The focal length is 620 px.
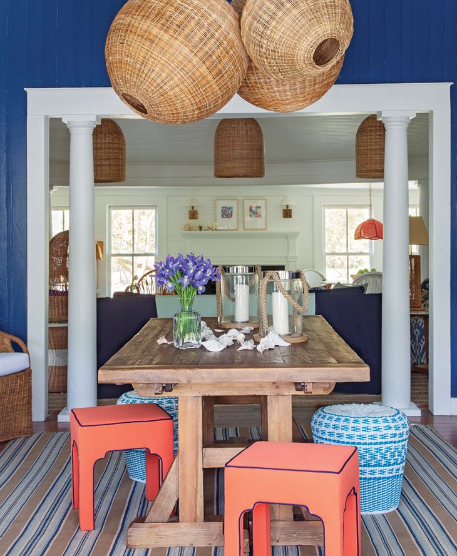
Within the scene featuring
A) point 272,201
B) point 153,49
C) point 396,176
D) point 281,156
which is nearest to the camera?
point 153,49

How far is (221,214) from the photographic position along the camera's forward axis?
37.9ft

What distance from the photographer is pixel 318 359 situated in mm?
2417

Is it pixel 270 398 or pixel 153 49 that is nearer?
pixel 153 49

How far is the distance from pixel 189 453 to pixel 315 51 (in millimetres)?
1646

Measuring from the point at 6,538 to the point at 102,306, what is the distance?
253 cm

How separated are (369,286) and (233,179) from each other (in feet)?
13.8

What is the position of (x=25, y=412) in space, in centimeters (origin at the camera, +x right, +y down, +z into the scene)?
(-135, 90, 413)

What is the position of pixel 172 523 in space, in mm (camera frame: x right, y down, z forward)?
(-231, 1013, 2563)

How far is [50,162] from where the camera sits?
31.1ft

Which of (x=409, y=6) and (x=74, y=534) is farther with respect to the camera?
(x=409, y=6)

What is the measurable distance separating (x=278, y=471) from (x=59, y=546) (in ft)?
3.51

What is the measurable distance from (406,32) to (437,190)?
3.90ft

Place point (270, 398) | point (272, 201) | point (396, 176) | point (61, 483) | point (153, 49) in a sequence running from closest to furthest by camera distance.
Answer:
point (153, 49)
point (270, 398)
point (61, 483)
point (396, 176)
point (272, 201)

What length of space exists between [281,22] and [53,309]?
472 cm

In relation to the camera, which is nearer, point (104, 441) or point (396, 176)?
point (104, 441)

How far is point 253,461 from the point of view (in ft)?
7.11

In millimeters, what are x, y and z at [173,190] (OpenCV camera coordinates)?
(-1024, -1639, 11540)

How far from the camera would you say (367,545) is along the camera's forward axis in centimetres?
256

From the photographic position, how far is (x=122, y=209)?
11741 millimetres

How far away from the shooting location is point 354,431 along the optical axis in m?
2.83

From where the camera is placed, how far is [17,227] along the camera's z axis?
15.1 feet

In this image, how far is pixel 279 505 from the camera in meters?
2.61
